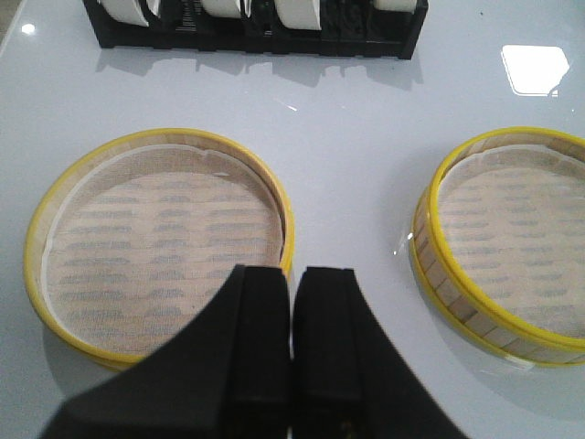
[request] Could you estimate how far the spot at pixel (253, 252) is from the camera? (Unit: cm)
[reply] 41.4
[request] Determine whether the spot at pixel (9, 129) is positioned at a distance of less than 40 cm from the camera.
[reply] No
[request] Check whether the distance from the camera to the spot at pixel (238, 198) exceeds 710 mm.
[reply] No
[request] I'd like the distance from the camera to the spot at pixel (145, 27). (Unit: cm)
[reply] 55.9
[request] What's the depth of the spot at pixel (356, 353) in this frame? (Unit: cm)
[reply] 8.2
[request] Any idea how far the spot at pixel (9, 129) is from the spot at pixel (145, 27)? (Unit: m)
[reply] 0.197
